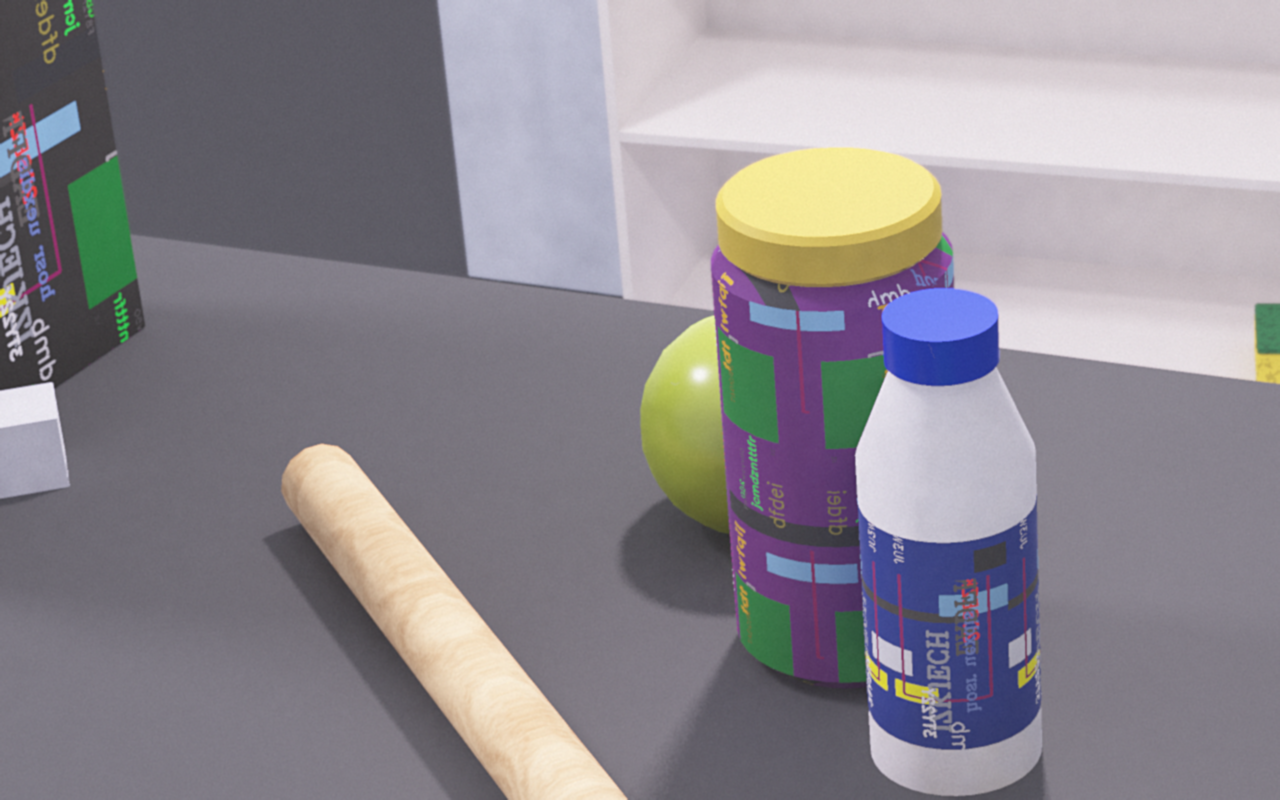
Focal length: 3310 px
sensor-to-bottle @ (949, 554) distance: 0.860 m
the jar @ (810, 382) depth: 0.894 m
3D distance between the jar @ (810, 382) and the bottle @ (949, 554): 0.066 m
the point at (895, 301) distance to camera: 0.862 m
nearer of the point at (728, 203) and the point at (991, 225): The point at (728, 203)
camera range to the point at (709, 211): 2.530 m
